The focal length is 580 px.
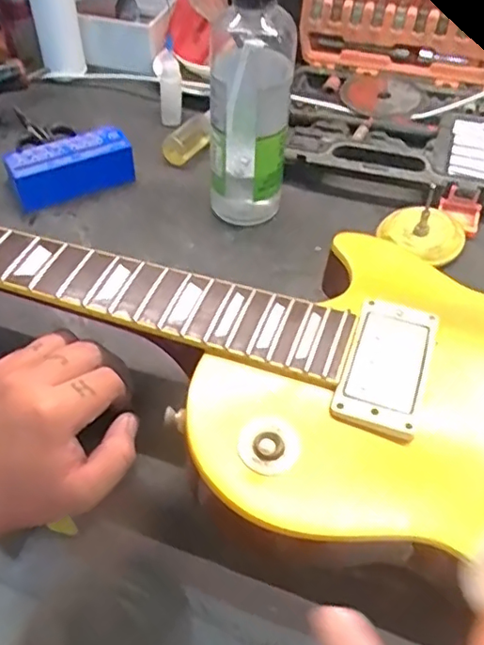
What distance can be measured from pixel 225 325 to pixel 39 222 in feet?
0.890

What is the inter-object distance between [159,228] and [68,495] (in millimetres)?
281

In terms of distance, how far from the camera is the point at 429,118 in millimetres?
632

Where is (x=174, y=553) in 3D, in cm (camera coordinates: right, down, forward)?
(-13.8, 47.4, 114.1)

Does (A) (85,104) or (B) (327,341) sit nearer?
(B) (327,341)

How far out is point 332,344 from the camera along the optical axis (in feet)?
1.130

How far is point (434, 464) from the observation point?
0.306 m

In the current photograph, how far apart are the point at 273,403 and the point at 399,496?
81 mm

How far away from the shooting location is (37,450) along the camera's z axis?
0.329 m

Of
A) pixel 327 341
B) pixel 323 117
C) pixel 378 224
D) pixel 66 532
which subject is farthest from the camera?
pixel 66 532

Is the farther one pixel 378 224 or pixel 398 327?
pixel 378 224

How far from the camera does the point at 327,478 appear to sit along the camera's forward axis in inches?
11.86

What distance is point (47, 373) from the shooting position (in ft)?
1.131

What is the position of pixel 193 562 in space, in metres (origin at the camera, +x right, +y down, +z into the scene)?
(-0.101, 0.499, 1.156)

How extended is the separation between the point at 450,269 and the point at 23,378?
36.3cm

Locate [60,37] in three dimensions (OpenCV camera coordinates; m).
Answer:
(-0.207, -0.322, 0.677)

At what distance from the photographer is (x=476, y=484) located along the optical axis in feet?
0.982

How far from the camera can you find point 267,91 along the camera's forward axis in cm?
46.7

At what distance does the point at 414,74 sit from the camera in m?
0.680

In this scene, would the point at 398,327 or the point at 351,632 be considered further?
the point at 398,327

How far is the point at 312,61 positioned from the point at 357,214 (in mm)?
243

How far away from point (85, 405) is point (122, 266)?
0.101m

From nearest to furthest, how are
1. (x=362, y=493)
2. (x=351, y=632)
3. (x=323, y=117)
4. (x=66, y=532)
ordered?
(x=351, y=632) < (x=362, y=493) < (x=323, y=117) < (x=66, y=532)
